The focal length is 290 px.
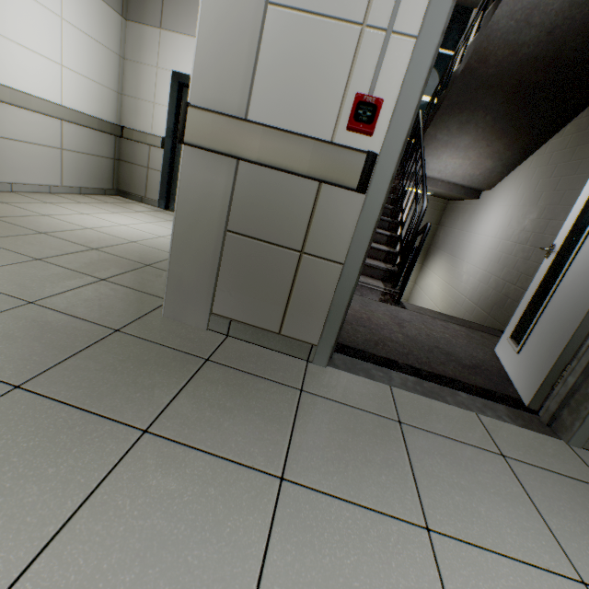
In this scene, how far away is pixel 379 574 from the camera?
806 mm

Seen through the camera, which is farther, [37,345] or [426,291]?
[426,291]

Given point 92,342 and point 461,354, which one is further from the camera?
point 461,354

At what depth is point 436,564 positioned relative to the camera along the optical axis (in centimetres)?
87

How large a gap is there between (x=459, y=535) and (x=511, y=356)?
186 cm

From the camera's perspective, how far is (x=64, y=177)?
13.9 feet

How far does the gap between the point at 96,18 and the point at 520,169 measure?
6353 mm

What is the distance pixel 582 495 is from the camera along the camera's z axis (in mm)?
1289

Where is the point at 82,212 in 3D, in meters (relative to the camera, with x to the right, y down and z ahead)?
(-2.59, -1.01, 3.60)

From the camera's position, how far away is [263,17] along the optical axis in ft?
4.18

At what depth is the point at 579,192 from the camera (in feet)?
10.3

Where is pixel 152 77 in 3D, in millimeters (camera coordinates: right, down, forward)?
(-2250, -3430, 4660)

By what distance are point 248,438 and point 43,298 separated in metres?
1.42

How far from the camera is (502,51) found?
3.13m

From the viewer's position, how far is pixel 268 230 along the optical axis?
1.56m

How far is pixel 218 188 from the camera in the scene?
4.96 ft

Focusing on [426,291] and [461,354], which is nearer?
[461,354]

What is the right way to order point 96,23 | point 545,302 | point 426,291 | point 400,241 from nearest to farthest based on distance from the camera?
point 545,302, point 400,241, point 96,23, point 426,291

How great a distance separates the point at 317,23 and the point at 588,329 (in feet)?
7.00

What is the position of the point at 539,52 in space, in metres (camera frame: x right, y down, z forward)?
(2.53, -2.49, 3.04)

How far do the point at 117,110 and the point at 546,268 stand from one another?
6.14m

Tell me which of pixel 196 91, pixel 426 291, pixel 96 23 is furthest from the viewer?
pixel 426 291

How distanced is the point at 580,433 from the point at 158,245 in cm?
360
